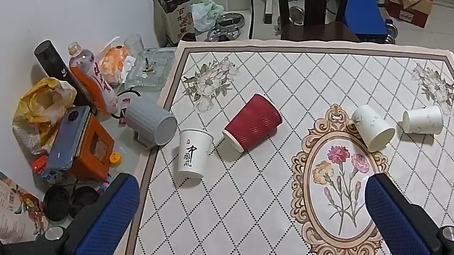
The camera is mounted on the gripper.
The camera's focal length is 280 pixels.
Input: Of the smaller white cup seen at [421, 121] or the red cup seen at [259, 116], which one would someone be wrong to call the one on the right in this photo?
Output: the red cup
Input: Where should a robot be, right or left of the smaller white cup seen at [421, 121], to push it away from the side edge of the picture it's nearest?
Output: right
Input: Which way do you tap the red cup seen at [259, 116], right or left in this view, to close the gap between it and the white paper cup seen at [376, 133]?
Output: right
